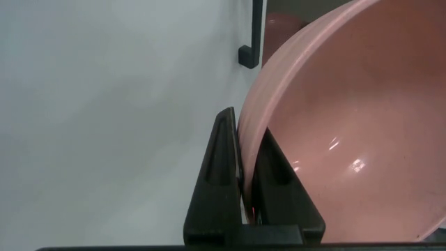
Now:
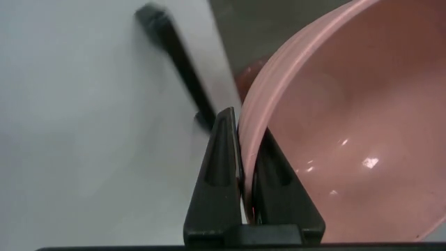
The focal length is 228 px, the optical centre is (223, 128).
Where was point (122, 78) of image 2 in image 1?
[220, 10]
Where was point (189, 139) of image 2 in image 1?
[233, 73]
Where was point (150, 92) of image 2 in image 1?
[229, 26]
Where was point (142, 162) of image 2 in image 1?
[205, 81]
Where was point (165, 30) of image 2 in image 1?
out of view
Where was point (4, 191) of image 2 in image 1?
[137, 72]
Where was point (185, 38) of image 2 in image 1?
out of view
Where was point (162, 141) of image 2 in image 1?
[220, 68]
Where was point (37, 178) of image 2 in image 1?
[155, 69]
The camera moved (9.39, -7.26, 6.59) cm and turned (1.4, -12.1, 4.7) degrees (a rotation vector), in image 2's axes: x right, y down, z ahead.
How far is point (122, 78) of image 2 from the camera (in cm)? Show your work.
In image 1: (220, 10)
Lens distortion: small
With the camera's turn undone = (220, 10) rotated by (-1.4, 12.1, -4.7) degrees = (259, 14)
Shift in x = 259 − 122 = 137 px
Pixels from centre = 259 − 223 = 36 px
Depth = (focal length × move right − pixels from centre × move ahead) / shift = (228 × 9.39 − 36 × 6.59) / 137 = (2140.92 − 237.24) / 137 = 1903.68 / 137 = 13.9 cm
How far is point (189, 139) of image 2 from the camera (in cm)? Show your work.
In image 1: (233, 73)
Lens distortion: small
With the camera's turn undone = (233, 73) rotated by (-1.4, 12.1, -4.7) degrees = (278, 75)
Shift in x = 278 − 189 = 89 px
Pixels from centre = 278 − 223 = 55 px
Depth = (focal length × move right − pixels from centre × move ahead) / shift = (228 × 9.39 − 55 × 6.59) / 89 = (2140.92 − 362.45) / 89 = 1778.47 / 89 = 20.0 cm
